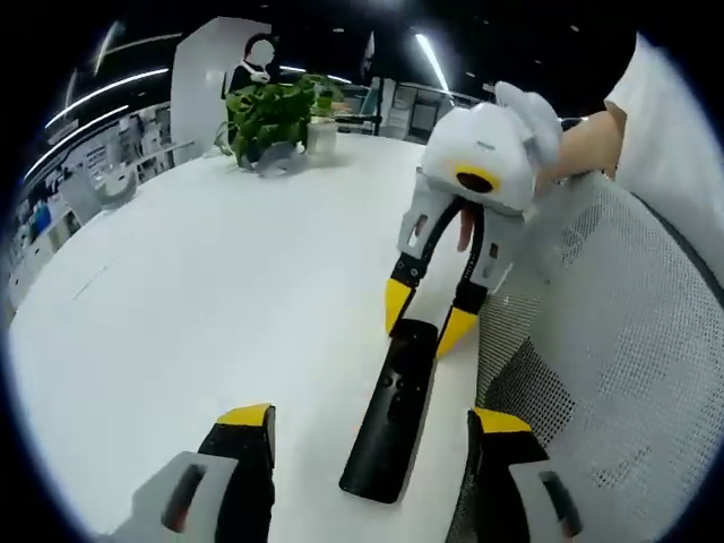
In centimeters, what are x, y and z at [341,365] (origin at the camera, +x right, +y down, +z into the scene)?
(-2.7, 6.3, 18.7)

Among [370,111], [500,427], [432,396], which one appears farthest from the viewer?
[370,111]

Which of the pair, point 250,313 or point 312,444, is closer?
point 312,444

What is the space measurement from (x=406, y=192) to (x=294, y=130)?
1.188 feet

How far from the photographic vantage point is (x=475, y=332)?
0.227 metres

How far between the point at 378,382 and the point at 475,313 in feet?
0.319

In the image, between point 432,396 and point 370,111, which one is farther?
point 370,111

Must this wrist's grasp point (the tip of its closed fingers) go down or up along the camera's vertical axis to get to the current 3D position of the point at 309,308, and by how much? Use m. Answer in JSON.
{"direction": "up", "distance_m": 0.032}

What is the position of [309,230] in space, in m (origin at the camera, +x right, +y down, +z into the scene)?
(-0.094, -0.085, 0.332)

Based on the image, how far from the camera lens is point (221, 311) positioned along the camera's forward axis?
0.205 m

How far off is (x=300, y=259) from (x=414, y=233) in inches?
6.00

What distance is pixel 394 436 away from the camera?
0.467ft

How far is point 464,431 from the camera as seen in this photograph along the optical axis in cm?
15.1

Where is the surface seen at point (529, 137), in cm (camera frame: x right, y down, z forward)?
(9.7, -9.4, 10.2)

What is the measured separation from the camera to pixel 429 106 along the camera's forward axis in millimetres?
4322

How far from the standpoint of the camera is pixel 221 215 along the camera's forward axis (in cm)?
34.6

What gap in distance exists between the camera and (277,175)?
0.507 meters

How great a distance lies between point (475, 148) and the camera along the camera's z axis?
0.104 m

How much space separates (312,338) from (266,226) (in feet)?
0.710

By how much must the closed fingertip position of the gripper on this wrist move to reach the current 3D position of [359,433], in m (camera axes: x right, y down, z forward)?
(-0.008, 0.052, 0.022)

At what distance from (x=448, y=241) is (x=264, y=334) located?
292 millimetres

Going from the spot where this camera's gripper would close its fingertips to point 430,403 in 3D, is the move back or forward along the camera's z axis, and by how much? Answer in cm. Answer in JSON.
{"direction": "forward", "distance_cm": 4.5}

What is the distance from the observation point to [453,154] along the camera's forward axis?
0.373 feet

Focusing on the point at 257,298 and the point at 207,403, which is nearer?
the point at 207,403

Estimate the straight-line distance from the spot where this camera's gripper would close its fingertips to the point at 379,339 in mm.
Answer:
88

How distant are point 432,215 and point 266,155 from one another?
0.493 metres

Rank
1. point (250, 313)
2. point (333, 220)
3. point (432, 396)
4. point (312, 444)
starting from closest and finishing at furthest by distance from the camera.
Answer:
point (312, 444)
point (432, 396)
point (250, 313)
point (333, 220)
